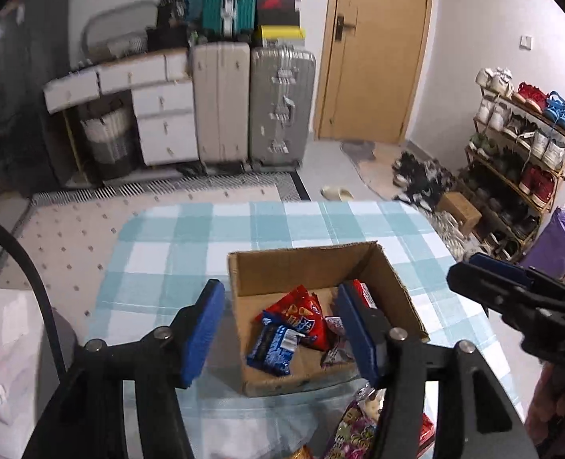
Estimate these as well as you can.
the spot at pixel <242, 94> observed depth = 1.26 meters
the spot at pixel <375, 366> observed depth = 0.08 meters
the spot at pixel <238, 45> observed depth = 1.06 meters
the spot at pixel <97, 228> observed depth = 1.13 meters
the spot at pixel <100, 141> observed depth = 1.22 meters
